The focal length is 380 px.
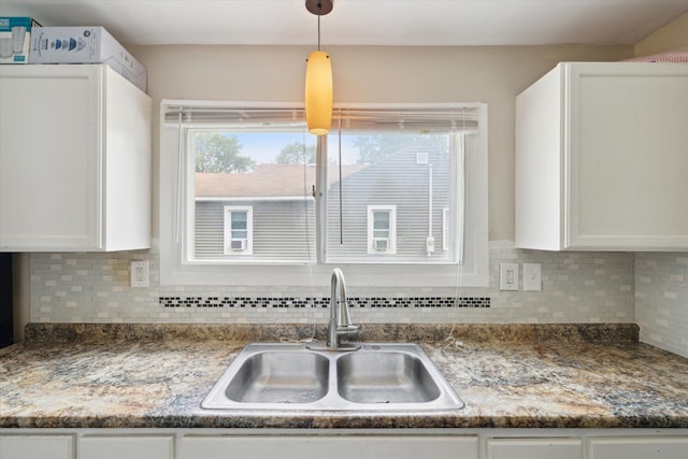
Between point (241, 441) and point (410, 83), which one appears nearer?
point (241, 441)

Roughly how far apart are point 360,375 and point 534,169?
1.12 metres

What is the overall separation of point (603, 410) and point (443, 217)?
96 cm

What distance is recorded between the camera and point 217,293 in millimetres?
1736

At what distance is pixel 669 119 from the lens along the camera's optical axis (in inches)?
54.1

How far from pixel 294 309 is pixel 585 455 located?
1.16 meters

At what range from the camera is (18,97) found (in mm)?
1388

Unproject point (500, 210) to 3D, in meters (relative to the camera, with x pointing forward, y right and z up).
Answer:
(1.75, 0.72, 0.09)

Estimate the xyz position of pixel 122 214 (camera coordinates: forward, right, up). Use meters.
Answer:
(1.51, -0.88, 0.06)

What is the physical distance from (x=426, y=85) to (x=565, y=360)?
1.29 meters

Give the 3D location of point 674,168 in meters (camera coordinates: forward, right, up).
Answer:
(1.37, 1.19, 0.22)

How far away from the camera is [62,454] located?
106cm

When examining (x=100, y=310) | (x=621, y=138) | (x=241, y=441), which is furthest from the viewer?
(x=100, y=310)

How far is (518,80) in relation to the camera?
1.75 meters

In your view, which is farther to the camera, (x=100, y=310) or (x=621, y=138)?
(x=100, y=310)

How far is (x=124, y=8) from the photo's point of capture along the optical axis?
4.83ft

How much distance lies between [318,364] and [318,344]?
10 centimetres

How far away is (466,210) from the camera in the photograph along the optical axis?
69.6 inches

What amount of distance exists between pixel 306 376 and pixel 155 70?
1528mm

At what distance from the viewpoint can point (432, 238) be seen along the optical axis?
1792 mm

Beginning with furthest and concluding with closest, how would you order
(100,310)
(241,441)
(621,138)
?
(100,310) > (621,138) > (241,441)

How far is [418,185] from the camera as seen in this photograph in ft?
5.88

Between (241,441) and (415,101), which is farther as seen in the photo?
(415,101)
